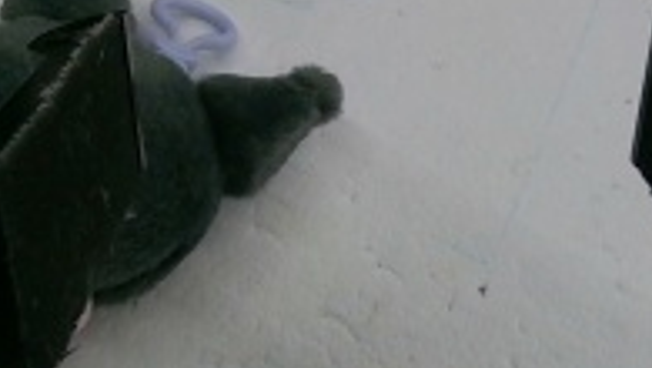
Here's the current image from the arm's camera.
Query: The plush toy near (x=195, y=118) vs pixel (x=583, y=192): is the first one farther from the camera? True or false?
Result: false
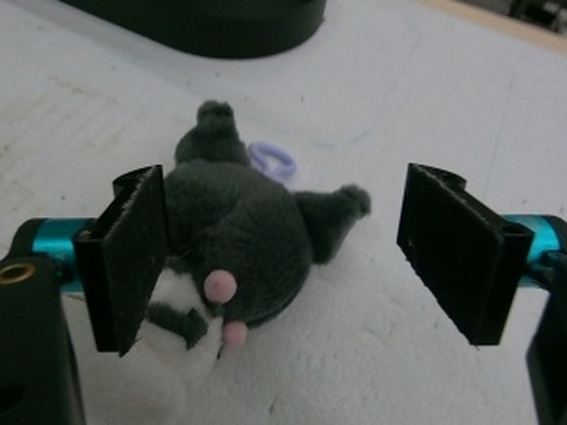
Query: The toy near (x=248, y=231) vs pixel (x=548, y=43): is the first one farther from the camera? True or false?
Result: false
